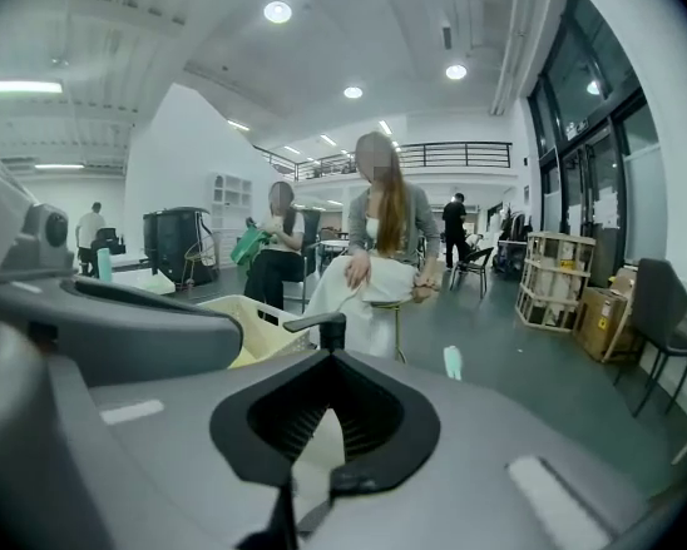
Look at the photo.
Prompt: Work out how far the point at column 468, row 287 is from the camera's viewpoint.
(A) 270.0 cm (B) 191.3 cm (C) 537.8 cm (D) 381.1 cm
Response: A

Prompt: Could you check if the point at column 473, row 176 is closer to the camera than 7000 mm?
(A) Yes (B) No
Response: A

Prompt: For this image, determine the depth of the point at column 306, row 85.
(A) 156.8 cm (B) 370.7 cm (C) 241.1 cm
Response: B

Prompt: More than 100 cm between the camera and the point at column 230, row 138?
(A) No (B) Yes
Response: B

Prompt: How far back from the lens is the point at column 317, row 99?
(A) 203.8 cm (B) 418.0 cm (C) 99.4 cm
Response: B

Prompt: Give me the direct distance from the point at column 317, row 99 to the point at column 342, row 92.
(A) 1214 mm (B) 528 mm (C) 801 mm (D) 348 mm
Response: C

